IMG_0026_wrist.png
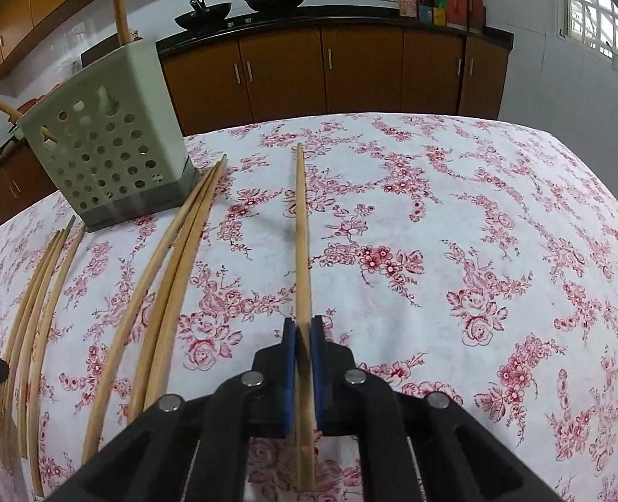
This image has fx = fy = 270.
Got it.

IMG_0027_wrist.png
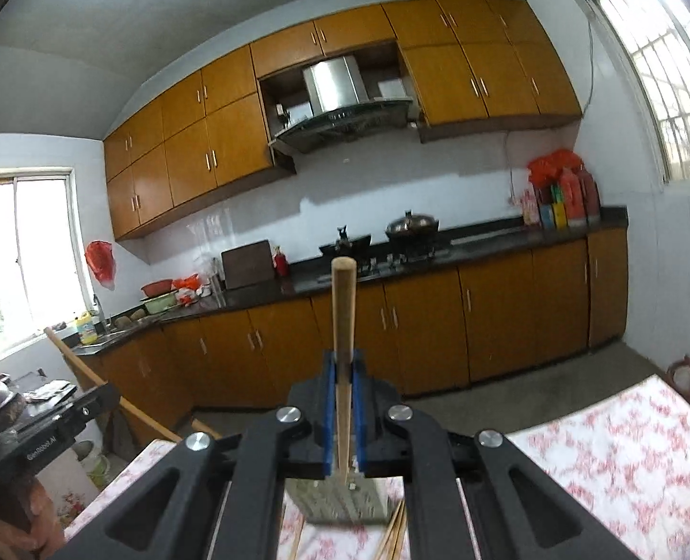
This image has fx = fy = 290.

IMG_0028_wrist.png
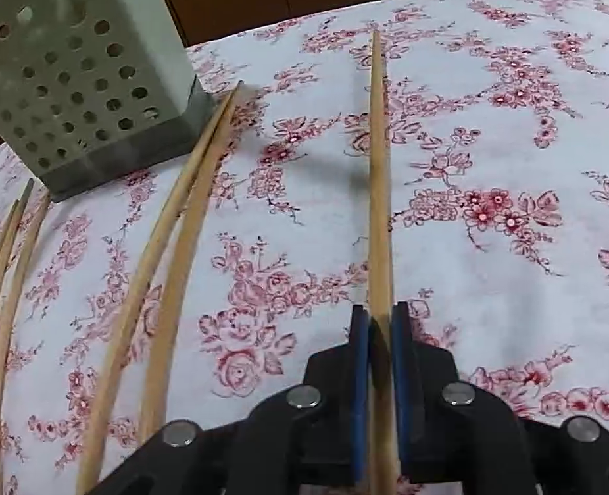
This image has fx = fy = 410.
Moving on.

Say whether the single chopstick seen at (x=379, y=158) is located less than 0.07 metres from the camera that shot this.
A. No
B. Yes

A

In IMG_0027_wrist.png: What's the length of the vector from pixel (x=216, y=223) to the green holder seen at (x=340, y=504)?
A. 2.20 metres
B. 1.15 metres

A

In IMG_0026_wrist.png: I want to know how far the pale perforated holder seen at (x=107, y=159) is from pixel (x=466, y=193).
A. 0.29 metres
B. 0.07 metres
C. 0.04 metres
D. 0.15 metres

A

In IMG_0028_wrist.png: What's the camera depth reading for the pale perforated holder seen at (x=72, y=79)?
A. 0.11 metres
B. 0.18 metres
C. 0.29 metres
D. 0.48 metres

B

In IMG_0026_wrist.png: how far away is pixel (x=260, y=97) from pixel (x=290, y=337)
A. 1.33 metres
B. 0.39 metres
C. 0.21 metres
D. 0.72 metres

A

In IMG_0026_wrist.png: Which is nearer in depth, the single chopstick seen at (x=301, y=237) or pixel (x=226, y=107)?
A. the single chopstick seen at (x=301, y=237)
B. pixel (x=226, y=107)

A

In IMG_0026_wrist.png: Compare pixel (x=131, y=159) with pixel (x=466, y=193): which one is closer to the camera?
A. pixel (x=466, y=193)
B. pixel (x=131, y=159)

B

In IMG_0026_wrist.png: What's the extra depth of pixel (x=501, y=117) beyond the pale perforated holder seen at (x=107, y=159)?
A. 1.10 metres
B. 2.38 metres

A

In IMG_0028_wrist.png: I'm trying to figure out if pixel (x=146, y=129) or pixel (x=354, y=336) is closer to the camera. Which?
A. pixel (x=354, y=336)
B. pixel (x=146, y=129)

A

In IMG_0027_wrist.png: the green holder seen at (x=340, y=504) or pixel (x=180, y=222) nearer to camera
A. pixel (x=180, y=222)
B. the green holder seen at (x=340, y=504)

B

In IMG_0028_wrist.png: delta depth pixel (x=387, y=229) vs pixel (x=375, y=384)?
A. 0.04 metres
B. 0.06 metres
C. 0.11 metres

A

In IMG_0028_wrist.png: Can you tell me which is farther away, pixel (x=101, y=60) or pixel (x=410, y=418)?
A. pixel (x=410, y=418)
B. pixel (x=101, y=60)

B

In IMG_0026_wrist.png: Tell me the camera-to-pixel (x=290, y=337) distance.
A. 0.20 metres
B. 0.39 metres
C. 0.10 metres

C

